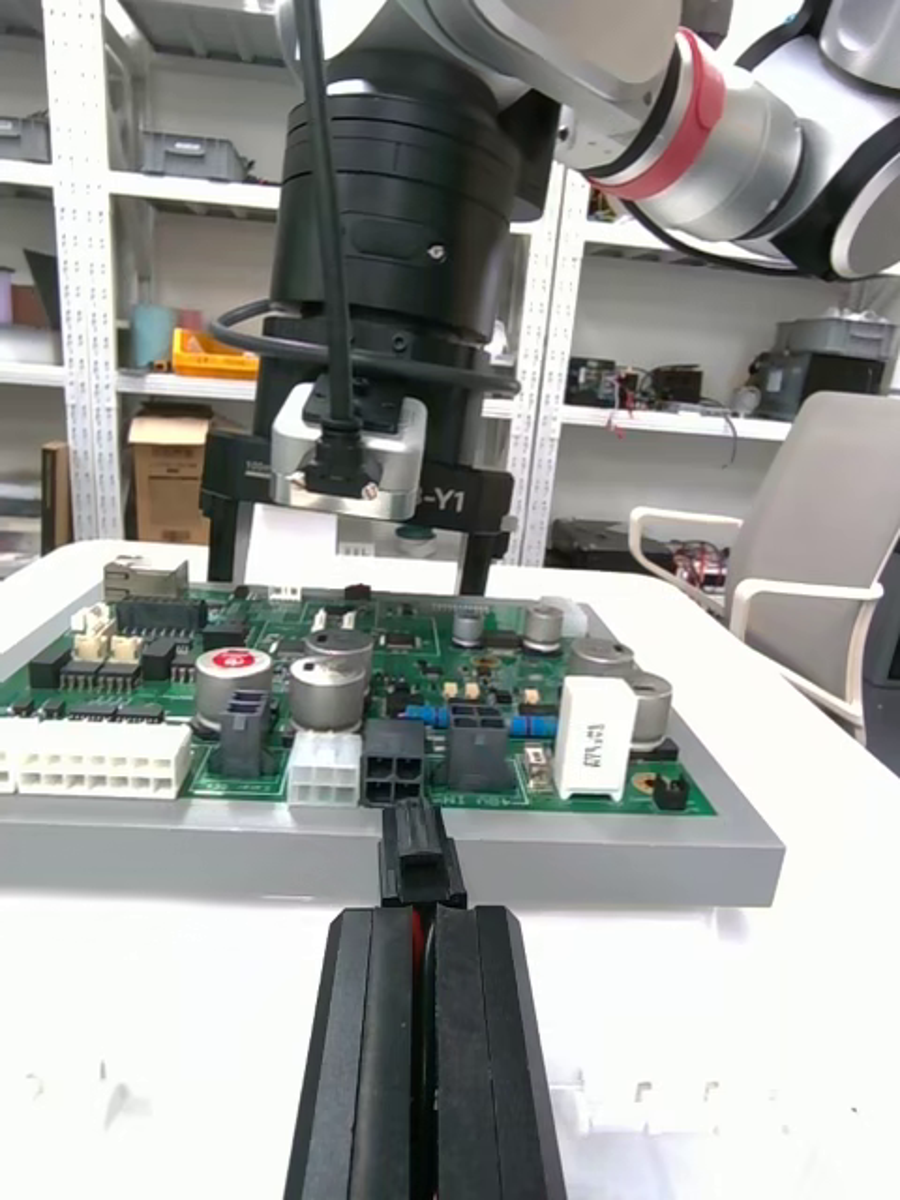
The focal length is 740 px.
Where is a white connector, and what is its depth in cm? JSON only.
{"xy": [314, 769], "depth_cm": 15.1}
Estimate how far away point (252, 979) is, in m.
0.160
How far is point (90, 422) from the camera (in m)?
2.156
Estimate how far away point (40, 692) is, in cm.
19.4
